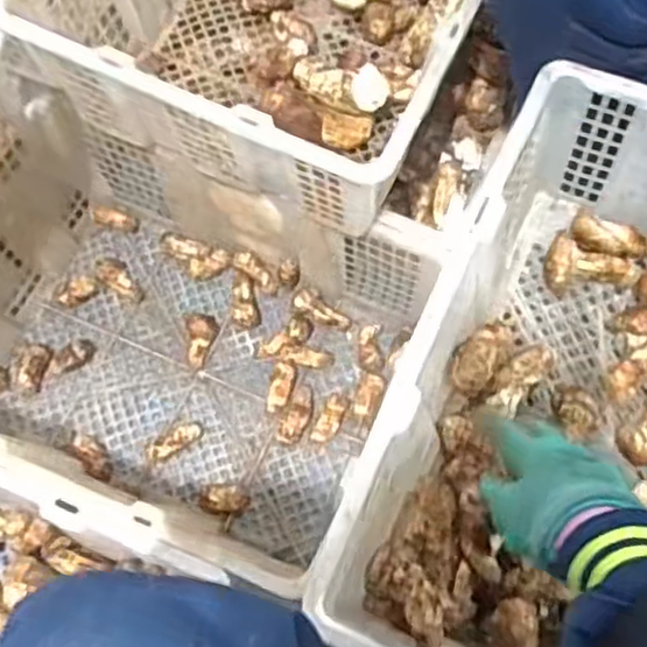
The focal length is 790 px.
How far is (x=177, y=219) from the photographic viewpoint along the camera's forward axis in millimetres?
928

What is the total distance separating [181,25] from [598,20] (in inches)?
17.77

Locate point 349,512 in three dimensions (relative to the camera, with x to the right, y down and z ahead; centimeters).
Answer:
(1.8, 12.5, 52.3)

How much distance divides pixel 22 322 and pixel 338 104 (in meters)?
0.44

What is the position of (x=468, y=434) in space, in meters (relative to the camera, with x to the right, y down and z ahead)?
(0.120, 0.091, 0.638)

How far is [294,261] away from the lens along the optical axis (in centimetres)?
88.5

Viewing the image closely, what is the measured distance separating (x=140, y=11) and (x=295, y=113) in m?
0.19

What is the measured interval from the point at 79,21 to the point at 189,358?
0.34 meters

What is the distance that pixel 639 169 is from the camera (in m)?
0.67

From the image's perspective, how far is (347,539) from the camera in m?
0.52

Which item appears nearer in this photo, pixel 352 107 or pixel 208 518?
pixel 352 107

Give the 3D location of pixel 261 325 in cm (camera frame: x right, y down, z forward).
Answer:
(-6.5, 0.4, 90.7)

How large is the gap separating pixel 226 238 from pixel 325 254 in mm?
138

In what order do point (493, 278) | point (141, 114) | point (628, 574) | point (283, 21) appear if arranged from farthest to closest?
1. point (283, 21)
2. point (141, 114)
3. point (493, 278)
4. point (628, 574)

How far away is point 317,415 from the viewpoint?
854 mm

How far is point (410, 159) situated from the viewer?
2.862 feet

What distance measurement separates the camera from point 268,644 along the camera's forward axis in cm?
40.5

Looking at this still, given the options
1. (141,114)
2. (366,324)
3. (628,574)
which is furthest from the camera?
(366,324)

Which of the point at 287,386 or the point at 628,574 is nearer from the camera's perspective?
the point at 628,574

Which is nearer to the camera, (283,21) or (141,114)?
(141,114)

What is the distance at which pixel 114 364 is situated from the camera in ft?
2.98

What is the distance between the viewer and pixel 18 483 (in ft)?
2.34

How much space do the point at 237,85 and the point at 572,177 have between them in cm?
35.0
